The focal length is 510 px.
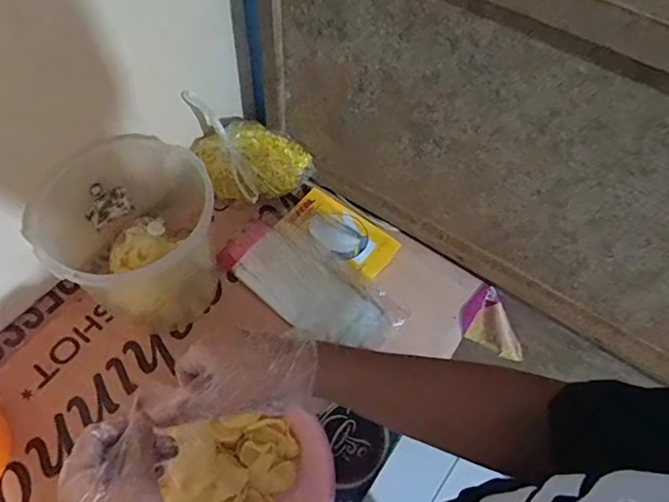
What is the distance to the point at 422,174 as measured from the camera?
0.859 metres

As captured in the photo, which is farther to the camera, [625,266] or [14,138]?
[625,266]

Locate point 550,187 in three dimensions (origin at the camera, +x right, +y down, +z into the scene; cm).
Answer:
(29.5, -8.7, 72.2)

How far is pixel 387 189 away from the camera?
3.034ft

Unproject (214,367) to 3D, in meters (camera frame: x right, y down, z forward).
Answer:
(-0.112, 0.108, 0.469)

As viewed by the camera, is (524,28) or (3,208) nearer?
(524,28)

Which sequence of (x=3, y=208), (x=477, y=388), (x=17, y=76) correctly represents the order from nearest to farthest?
(x=477, y=388) → (x=17, y=76) → (x=3, y=208)

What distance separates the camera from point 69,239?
807 mm

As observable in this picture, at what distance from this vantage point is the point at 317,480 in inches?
28.11

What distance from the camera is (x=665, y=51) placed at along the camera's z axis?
51.0 cm

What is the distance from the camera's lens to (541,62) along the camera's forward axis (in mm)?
604

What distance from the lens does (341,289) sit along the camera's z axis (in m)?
0.896

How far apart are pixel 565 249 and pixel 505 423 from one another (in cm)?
43.4

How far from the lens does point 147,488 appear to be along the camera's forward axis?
40.9 centimetres

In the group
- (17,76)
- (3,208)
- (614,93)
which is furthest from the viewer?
(3,208)

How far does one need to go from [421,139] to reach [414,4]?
21.1cm

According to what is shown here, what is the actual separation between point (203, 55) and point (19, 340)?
0.594 metres

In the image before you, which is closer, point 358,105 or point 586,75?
point 586,75

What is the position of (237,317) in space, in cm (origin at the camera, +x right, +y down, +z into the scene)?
(-16.8, 11.5, 87.3)

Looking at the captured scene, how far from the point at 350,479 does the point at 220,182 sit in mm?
562

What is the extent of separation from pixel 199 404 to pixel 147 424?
0.167 feet

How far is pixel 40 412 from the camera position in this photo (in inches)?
30.44

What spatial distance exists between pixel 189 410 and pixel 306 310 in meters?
0.414
